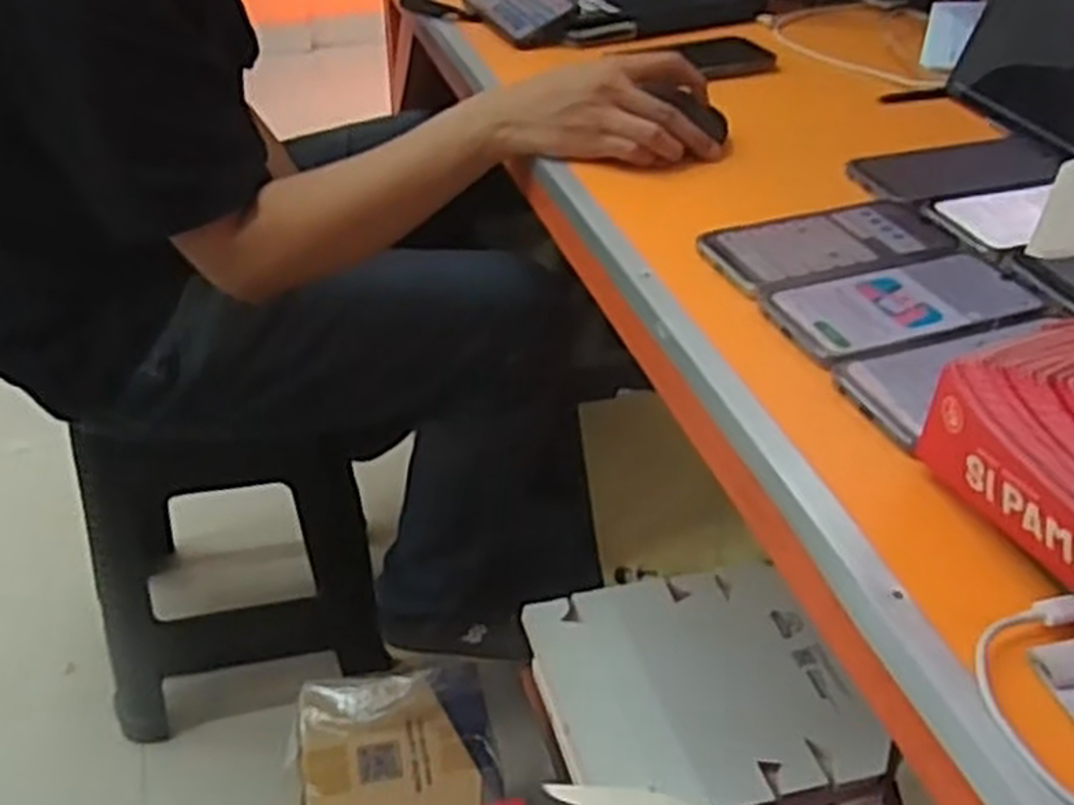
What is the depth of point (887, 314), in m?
0.621
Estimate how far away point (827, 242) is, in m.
0.682
